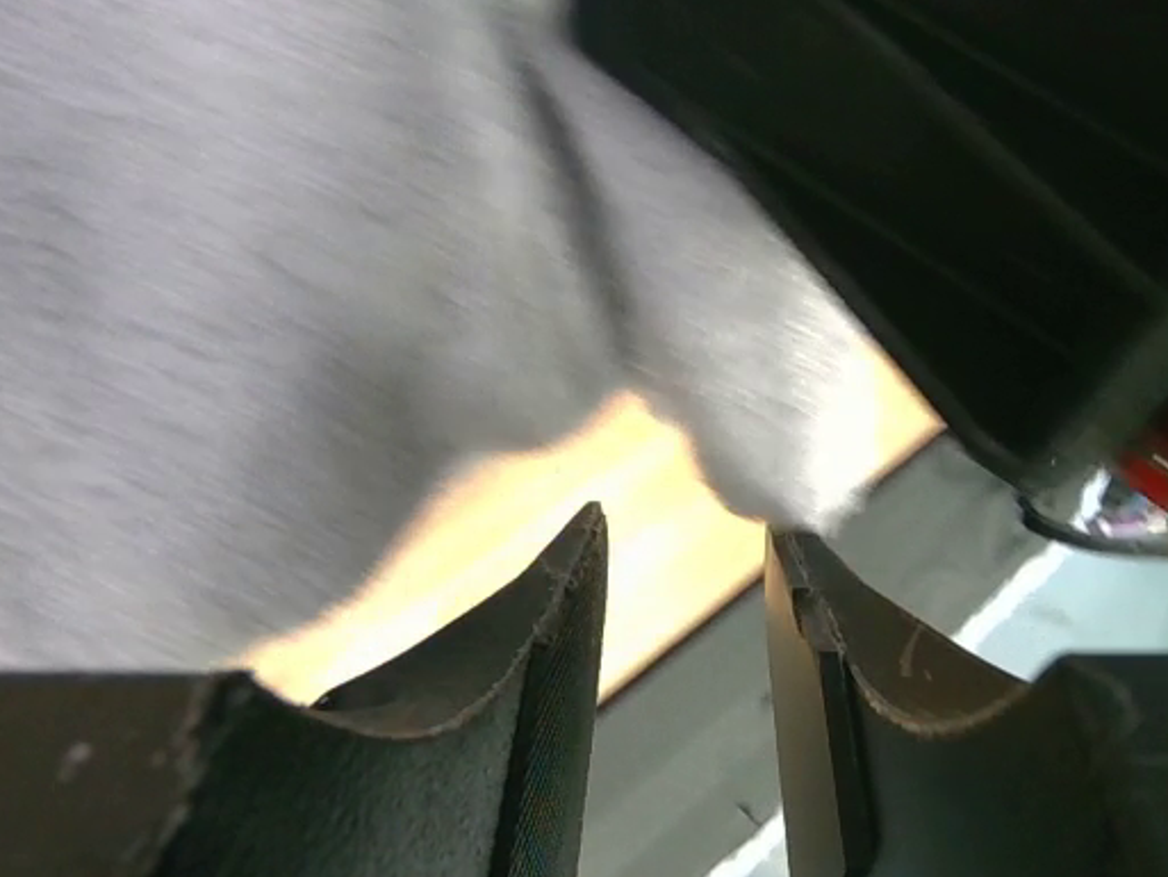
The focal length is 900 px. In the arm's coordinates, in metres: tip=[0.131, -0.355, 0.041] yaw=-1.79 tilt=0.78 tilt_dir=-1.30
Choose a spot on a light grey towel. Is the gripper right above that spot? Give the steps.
Light grey towel: pixel (333, 242)
Spot straight below the gripper: (575, 444)
Offset right in the image ~ -0.043 m
Offset up in the image ~ 0.056 m
Image right, in the arm's axes = (cos(yaw), sin(yaw)) = (cos(-1.79), sin(-1.79)) = (-0.217, -0.976)
Image up, in the arm's axes = (-sin(yaw), cos(yaw)) = (0.976, -0.217)
Move = offset right * image right + offset up * image up = -0.043 * (-0.217, -0.976) + 0.056 * (0.976, -0.217) = (0.064, 0.030) m
Target = tip + move = (0.131, -0.355) + (0.064, 0.030) = (0.195, -0.325) m
Distance to move = sqrt(0.064**2 + 0.030**2) = 0.071 m
Lined up (within 0.02 m)? 0.071 >= 0.02, so no
